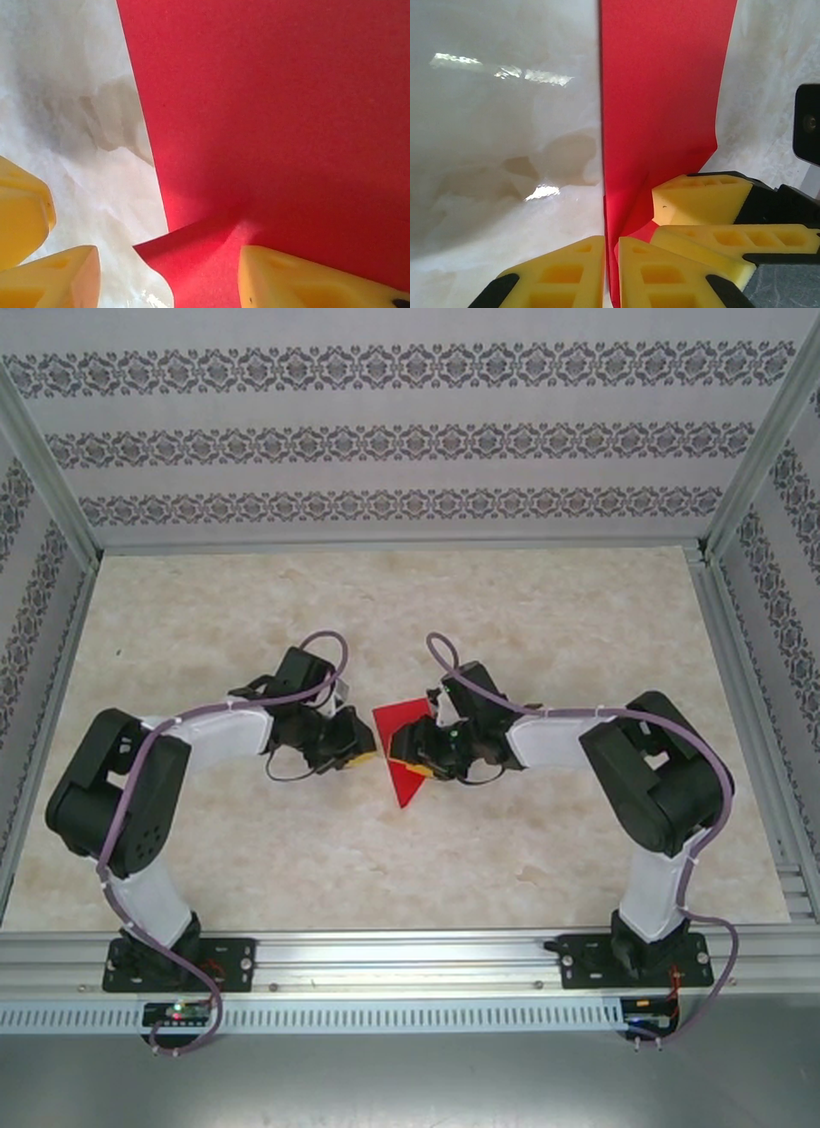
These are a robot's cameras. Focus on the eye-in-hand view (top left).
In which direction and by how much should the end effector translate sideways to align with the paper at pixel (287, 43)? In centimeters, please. 2.3 centimeters right
